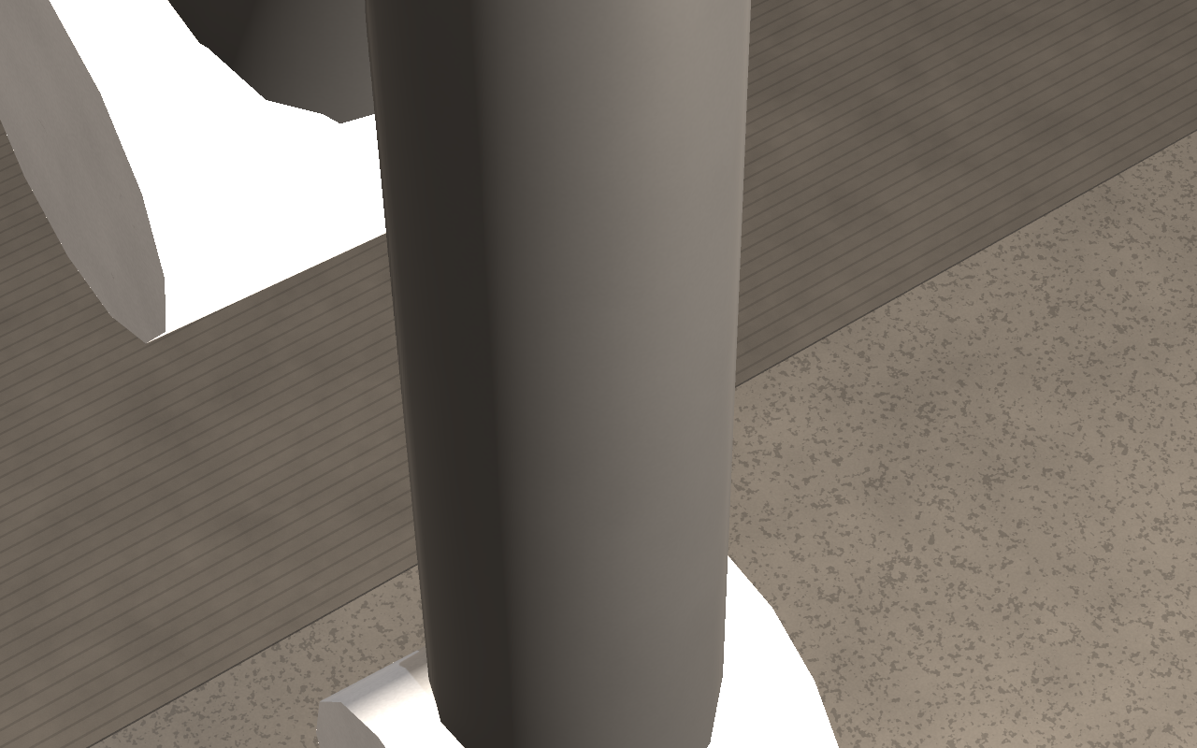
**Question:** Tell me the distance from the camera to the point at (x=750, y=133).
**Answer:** 2.24 m

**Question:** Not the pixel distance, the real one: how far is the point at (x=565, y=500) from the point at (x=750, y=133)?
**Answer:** 1.75 m

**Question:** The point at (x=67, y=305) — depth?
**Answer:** 2.12 m

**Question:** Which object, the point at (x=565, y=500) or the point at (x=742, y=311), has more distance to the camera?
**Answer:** The point at (x=742, y=311)

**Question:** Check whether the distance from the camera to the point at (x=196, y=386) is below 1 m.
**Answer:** No

